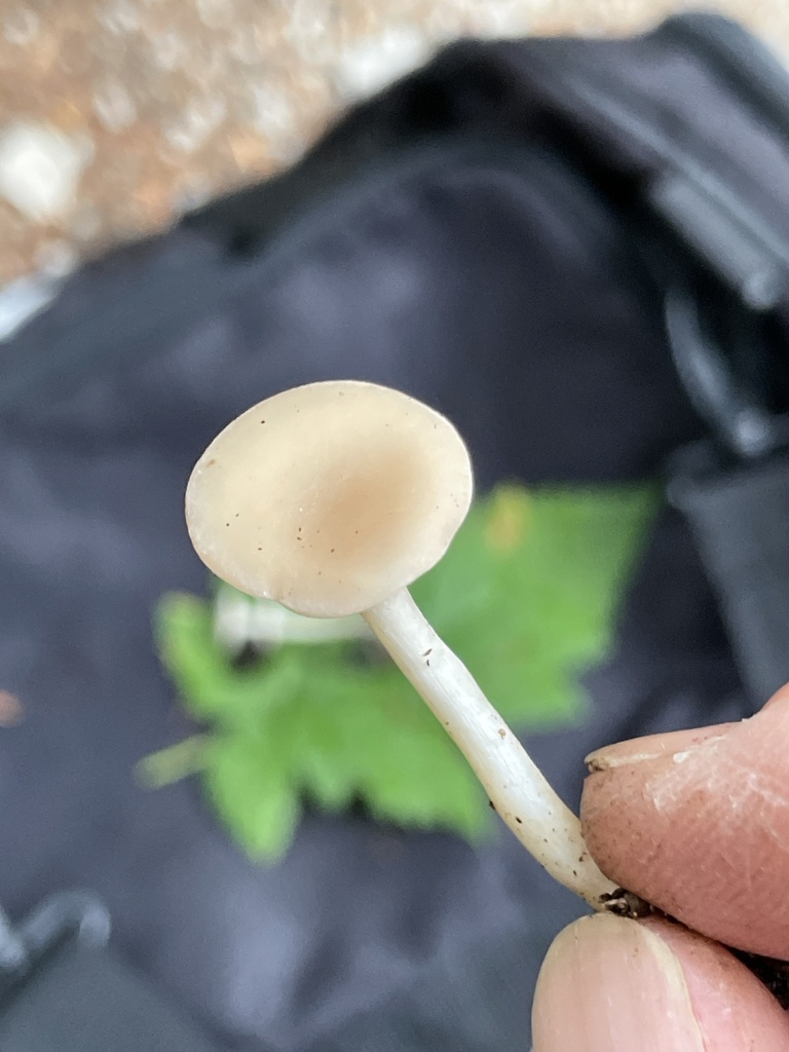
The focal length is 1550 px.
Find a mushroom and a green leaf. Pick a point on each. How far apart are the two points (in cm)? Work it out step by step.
Mushroom: pixel (359, 554), depth ≈ 13.3 cm
Green leaf: pixel (371, 713), depth ≈ 22.1 cm
Difference in the image plane ≈ 2.4 cm
Depth difference = 22.1 - 13.3 = 8.8 cm
Straight-line distance = sqrt(difference in the image plane^2 + depth difference^2) = sqrt(2.4^2 + 8.8^2) = 9.1 cm
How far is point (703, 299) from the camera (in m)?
0.21
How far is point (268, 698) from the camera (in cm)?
22.1
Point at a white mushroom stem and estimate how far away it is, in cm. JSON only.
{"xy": [489, 749], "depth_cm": 14.8}
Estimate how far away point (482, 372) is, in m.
0.23
